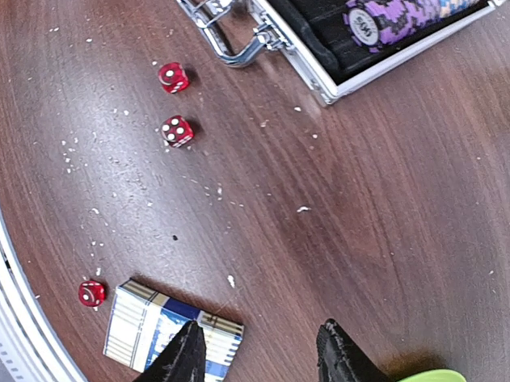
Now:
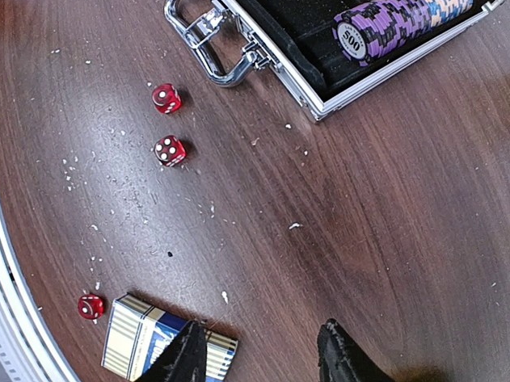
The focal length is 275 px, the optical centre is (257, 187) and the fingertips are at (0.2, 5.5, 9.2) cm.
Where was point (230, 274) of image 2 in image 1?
[237, 258]
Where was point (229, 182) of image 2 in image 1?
[237, 164]
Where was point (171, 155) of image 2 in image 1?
[178, 135]
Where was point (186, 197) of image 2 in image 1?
[192, 179]
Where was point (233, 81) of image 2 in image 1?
[242, 61]
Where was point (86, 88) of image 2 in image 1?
[87, 67]
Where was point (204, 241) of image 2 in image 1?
[211, 225]
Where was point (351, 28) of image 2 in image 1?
[363, 14]
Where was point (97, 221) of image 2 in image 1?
[98, 204]
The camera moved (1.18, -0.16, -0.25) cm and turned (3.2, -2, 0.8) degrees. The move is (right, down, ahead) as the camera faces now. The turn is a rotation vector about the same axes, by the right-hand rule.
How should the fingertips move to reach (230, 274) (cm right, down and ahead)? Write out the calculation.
In image 1: (237, 258)
Lens distortion: small
Without the rotation = (237, 258) rotated by (-3.2, 2, -0.8) degrees = (248, 275)
Shift in x = 248 − 230 = 18 px
Pixels from centre = 248 − 257 = -9 px
Depth = (focal length × move right − pixels from centre × move ahead) / shift = (275 × 1.18 − (-9) × (-0.25)) / 18 = (324.5 − 2.25) / 18 = 322.25 / 18 = 17.9 cm
Right of the camera ≈ -1.8 cm
Down from the camera ≈ 5.9 cm
Offset = (right, down, depth) − fingertips = (-1.8, 5.9, 17.9) − (0.2, 5.5, 9.2) = (-2.0, 0.4, 8.7) cm
Would closing now pinch that exact spot? no
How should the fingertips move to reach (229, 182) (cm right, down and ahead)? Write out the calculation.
In image 1: (237, 164)
Lens distortion: small
Without the rotation = (237, 164) rotated by (-3.2, 2, -0.8) degrees = (246, 180)
Shift in x = 246 − 229 = 17 px
Pixels from centre = 246 − 257 = -11 px
Depth = (focal length × move right − pixels from centre × move ahead) / shift = (275 × 1.18 − (-11) × (-0.25)) / 17 = (324.5 − 2.75) / 17 = 321.75 / 17 = 18.9 cm
Right of the camera = (x − centre x) × depth / focal length = (229 − 257) × 18.9 / 275 = -1.9 cm
Down from the camera = (y − centre y) × depth / focal length = (182 − 187) × 18.9 / 275 = -0.3 cm
Offset = (right, down, depth) − fingertips = (-1.9, -0.3, 18.9) − (0.2, 5.5, 9.2) = (-2.1, -5.8, 9.7) cm
Would closing now pinch that exact spot? no
